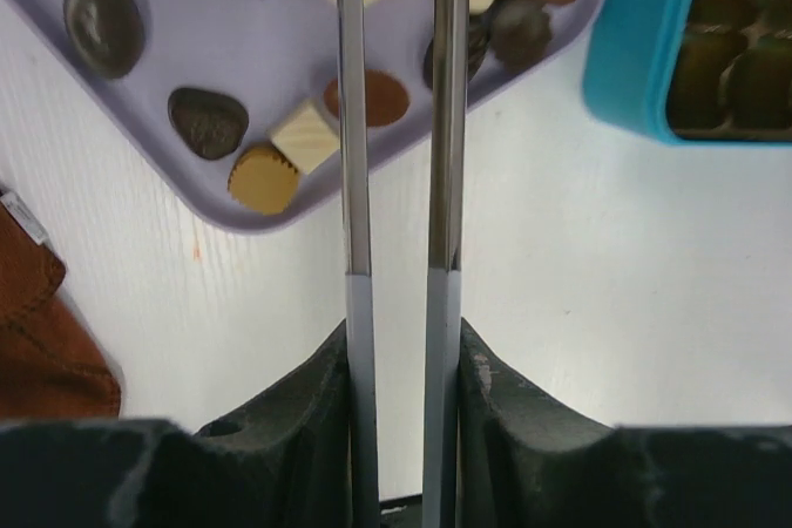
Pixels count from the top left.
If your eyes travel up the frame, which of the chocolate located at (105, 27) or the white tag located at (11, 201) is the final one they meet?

The chocolate.

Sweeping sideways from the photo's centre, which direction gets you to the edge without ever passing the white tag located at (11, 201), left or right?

Right.

